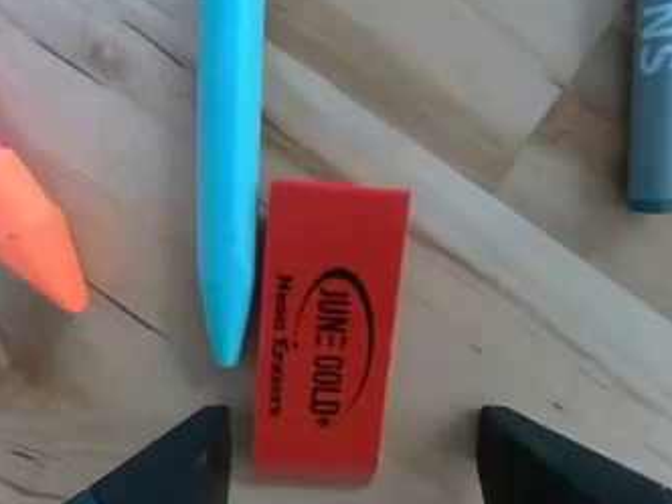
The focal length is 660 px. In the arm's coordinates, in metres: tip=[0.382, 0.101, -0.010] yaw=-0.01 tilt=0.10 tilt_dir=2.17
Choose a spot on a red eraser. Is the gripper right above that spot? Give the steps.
Red eraser: pixel (328, 330)
Going straight down, the gripper lands at: (363, 431)
Error right in the image: about -0.006 m
Error up in the image: about 0.019 m
Image right, in the arm's axes = (cos(yaw), sin(yaw)) = (cos(-0.01), sin(-0.01)) = (1.000, -0.010)
Image up, in the arm's axes = (-sin(yaw), cos(yaw)) = (0.010, 1.000)
Move = error right * image right + error up * image up = -0.006 * (1.000, -0.010) + 0.019 * (0.010, 1.000) = (-0.006, 0.019) m
New position = tip + move = (0.382, 0.101) + (-0.006, 0.019) = (0.376, 0.120) m
Distance to move = sqrt((-0.006)^2 + 0.019^2) = 0.01992 m
Lined up (within 0.02 m)? 0.01992 < 0.02, so yes
